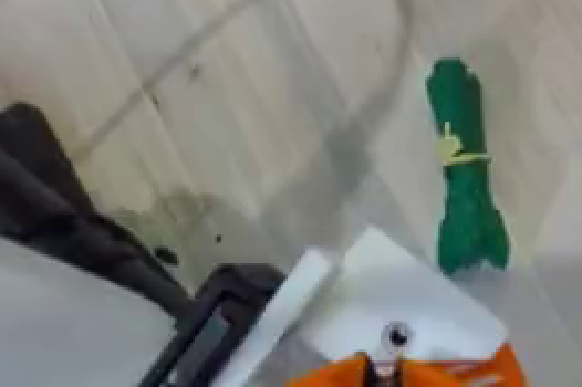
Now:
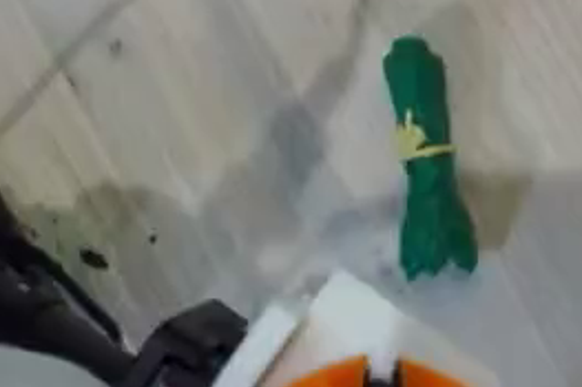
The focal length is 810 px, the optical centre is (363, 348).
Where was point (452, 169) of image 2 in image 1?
[486, 177]
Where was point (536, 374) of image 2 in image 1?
[562, 366]
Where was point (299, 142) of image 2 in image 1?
[351, 154]
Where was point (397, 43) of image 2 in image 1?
[438, 64]
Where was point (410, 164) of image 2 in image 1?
[448, 170]
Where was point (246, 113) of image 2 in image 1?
[305, 129]
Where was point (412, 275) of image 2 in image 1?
[449, 271]
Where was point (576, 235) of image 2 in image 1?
out of view
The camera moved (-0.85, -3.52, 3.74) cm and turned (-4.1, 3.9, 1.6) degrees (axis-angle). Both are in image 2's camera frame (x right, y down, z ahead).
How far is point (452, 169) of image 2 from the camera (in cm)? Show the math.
Match in image 1: (486, 177)
Lens distortion: small
With the camera's turn undone = (486, 177) rotated by (4.1, -3.9, -1.6) degrees = (426, 114)
Shift in y = 114 - 169 = -55 px
Pixels from centre = 114 - 348 = -234 px
Depth = (focal length * move down - pixels from centre * move ahead) / shift = (810 * (-3.52) - (-234) * 3.74) / (-55) = (-2851.2 - (-875.16)) / (-55) = -1976.04 / (-55) = 35.9 cm
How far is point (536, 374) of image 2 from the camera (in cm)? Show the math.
Match in image 1: (562, 366)
Lens distortion: small
With the camera's turn undone = (562, 366) rotated by (4.1, -3.9, -1.6) degrees = (504, 303)
Shift in y = 303 - 374 = -71 px
Pixels from centre = 303 - 348 = -45 px
Depth = (focal length * move down - pixels from centre * move ahead) / shift = (810 * (-3.52) - (-45) * 3.74) / (-71) = (-2851.2 - (-168.3)) / (-71) = -2682.9 / (-71) = 37.8 cm
